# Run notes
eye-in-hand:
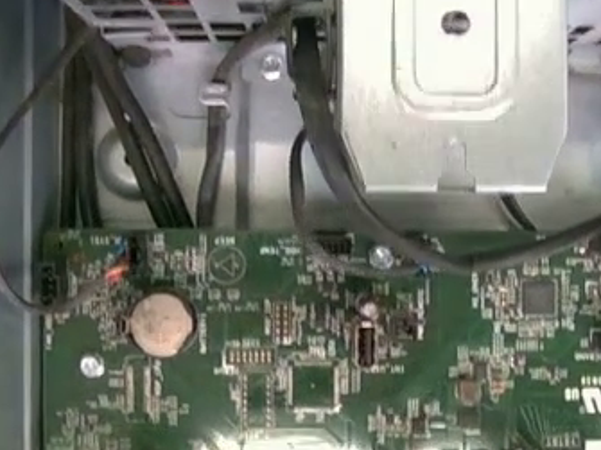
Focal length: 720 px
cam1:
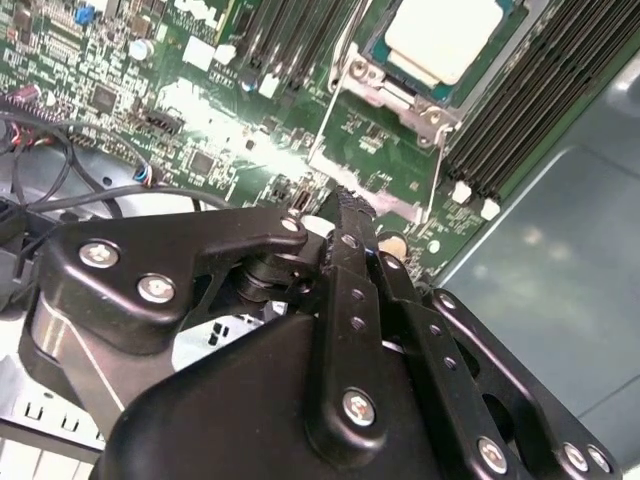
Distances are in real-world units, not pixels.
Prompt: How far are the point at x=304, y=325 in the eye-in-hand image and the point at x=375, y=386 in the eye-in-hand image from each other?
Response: roughly 0.031 m

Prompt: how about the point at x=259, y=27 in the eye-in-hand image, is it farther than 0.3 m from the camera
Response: no

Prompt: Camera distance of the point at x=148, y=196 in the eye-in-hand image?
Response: roughly 0.242 m

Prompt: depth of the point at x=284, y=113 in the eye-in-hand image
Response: roughly 0.246 m

